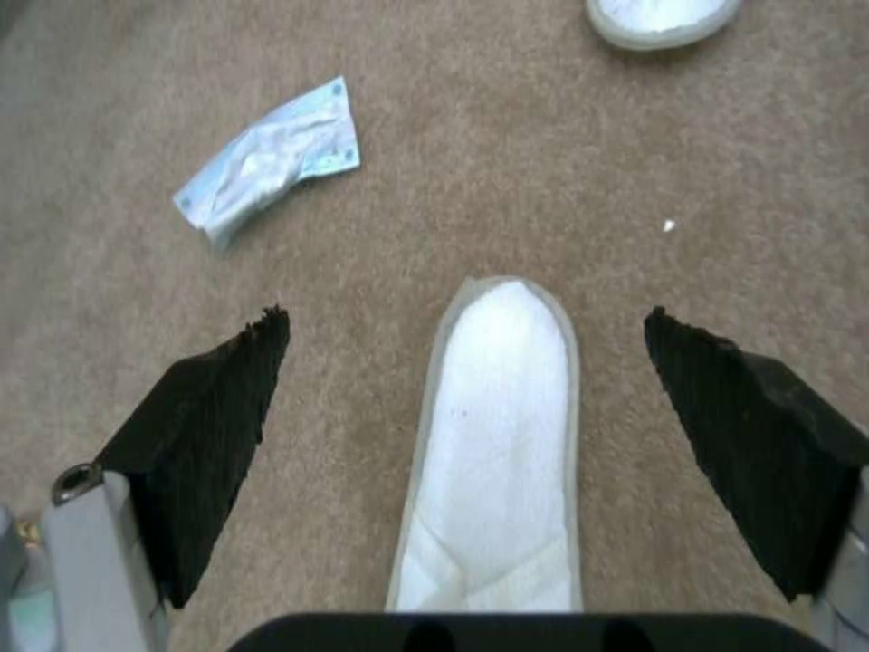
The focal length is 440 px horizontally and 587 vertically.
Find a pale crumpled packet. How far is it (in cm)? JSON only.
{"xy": [267, 165], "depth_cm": 39.0}
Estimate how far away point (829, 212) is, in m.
0.261
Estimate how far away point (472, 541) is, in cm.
21.4
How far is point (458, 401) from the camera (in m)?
0.242
